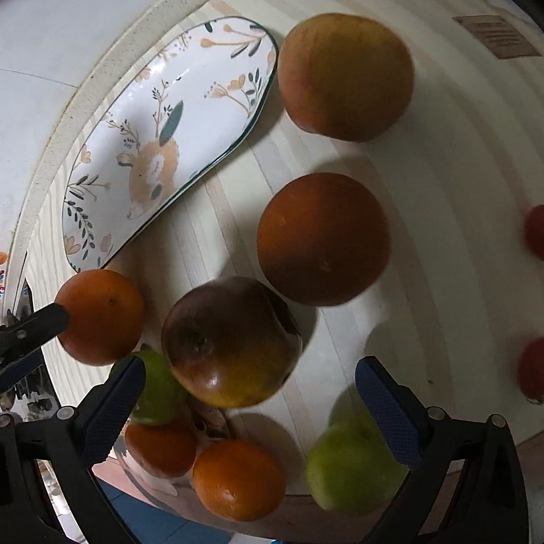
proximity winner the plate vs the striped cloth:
The striped cloth.
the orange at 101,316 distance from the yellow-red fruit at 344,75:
186 mm.
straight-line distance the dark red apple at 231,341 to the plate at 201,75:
192 mm.
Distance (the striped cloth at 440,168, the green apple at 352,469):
146 mm.
